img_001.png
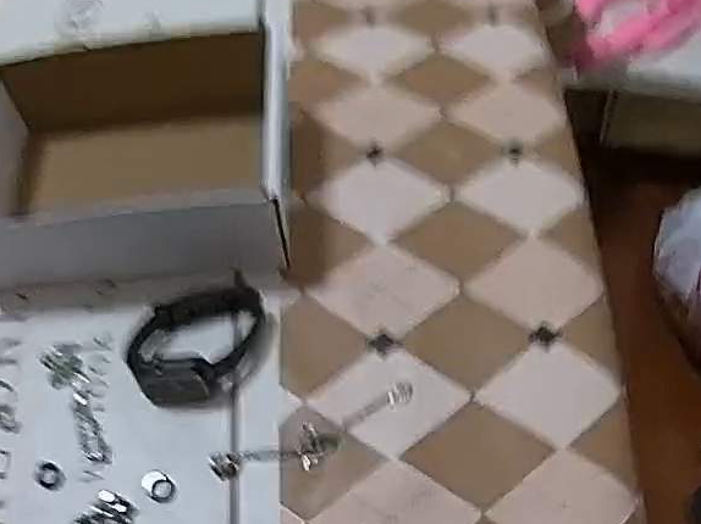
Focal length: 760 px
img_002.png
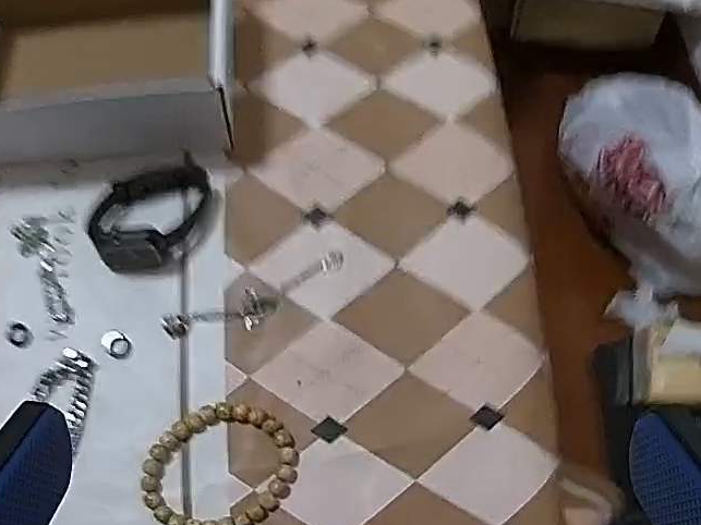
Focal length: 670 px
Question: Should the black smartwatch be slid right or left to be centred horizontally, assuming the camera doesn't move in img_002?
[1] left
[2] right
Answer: [2] right

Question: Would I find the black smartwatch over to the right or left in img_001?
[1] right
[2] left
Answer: [2] left

